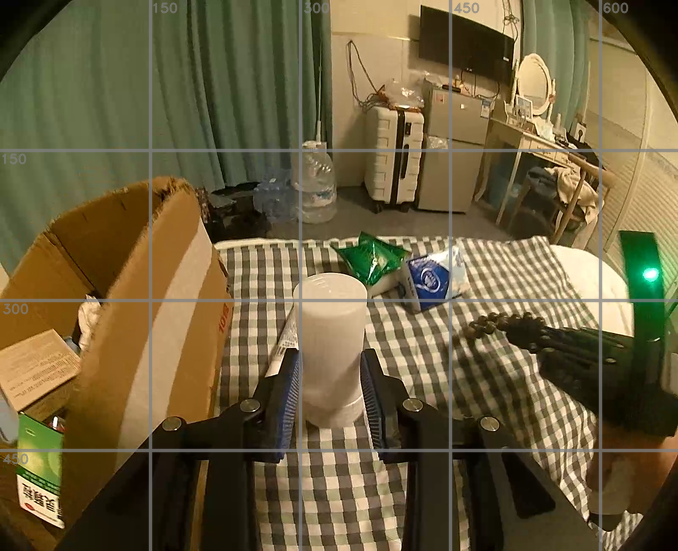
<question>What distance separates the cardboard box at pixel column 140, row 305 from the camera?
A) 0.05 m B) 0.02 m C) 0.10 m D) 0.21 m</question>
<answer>C)</answer>
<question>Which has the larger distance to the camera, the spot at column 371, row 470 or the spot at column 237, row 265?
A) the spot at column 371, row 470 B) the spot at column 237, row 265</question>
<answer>B)</answer>
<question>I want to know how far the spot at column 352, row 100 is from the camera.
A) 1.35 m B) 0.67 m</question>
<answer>A)</answer>
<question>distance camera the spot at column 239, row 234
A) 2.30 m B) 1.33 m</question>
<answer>B)</answer>
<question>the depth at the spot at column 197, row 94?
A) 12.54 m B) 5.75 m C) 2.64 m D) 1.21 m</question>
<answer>D)</answer>
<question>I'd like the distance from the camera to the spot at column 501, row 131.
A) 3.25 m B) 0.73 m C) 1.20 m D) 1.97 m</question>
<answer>C)</answer>
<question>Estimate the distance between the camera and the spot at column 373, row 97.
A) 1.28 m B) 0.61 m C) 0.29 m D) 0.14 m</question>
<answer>A)</answer>
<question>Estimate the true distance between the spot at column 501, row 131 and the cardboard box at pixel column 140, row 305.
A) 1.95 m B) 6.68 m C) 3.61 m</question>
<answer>A)</answer>
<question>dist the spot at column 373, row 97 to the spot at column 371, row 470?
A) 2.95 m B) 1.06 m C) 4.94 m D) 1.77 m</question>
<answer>D)</answer>
